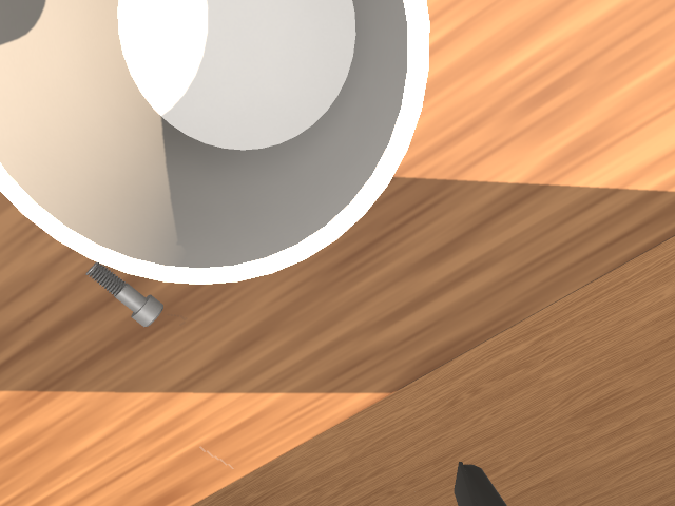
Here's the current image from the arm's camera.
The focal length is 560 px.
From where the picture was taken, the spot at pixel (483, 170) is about 6.7 inches away.
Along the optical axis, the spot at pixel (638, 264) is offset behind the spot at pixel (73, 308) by 34.3 inches.
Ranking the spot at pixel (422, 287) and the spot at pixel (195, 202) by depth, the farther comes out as the spot at pixel (422, 287).
